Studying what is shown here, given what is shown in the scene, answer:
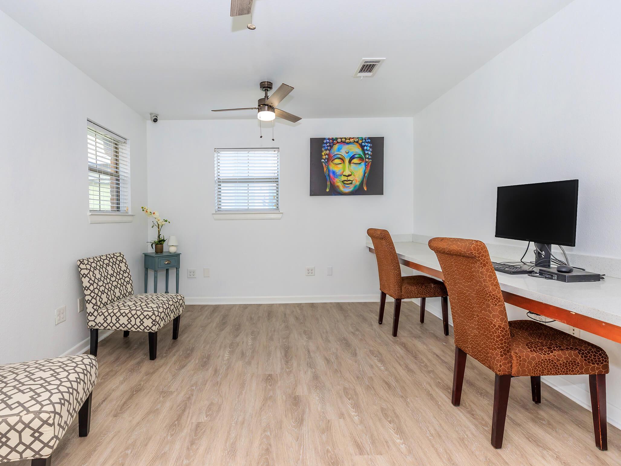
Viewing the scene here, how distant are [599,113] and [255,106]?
2.89 metres

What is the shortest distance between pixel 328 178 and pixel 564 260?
260 centimetres

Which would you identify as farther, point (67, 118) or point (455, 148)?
point (455, 148)

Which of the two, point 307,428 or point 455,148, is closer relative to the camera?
point 307,428

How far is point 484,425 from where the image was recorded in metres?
1.83

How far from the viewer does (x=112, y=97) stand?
3.17 m

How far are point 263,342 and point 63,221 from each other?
189cm

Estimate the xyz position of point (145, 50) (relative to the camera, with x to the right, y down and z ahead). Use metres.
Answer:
(-1.21, -1.33, 2.35)

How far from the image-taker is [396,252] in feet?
10.8

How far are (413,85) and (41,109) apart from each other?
3.08 meters

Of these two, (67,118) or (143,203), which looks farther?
(143,203)

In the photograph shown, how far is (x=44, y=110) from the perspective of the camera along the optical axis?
7.33 feet

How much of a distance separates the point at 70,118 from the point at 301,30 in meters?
1.93

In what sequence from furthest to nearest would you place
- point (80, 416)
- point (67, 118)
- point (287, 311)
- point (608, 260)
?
point (287, 311), point (67, 118), point (608, 260), point (80, 416)

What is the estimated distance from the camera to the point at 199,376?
232cm

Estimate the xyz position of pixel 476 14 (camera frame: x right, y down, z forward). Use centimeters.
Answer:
(101, -134, 210)

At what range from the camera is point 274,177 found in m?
4.26

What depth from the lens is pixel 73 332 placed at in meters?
2.57

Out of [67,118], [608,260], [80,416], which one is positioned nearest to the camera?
[80,416]

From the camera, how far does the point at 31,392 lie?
4.08 ft

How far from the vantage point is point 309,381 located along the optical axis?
228cm

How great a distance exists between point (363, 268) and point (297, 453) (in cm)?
293

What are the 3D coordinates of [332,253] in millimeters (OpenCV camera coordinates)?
(275, 260, 4333)
